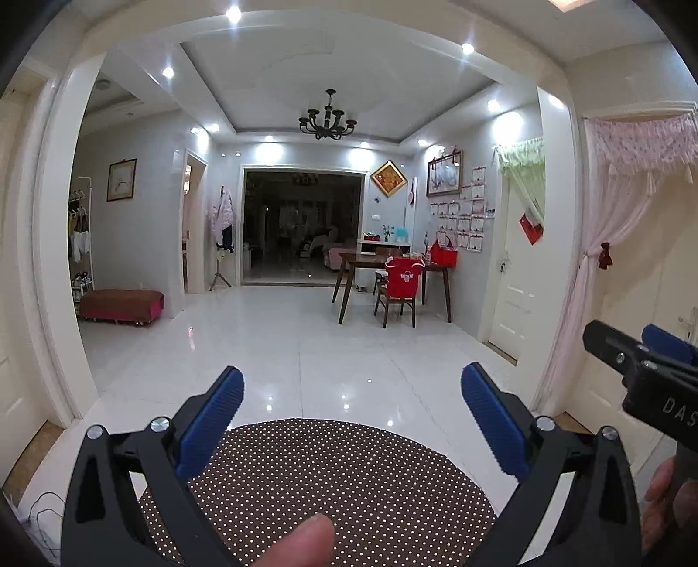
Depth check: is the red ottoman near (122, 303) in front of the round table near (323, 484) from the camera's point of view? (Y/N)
N
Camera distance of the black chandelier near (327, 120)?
approximately 2.52 m
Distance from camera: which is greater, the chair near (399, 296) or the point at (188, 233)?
the point at (188, 233)
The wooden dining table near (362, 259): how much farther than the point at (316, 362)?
approximately 1.01 m
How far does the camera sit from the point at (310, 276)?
approximately 4.93 m
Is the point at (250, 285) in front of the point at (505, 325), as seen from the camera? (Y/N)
N
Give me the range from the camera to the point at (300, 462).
approximately 0.42 m
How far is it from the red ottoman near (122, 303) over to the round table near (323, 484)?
approximately 3.04 m
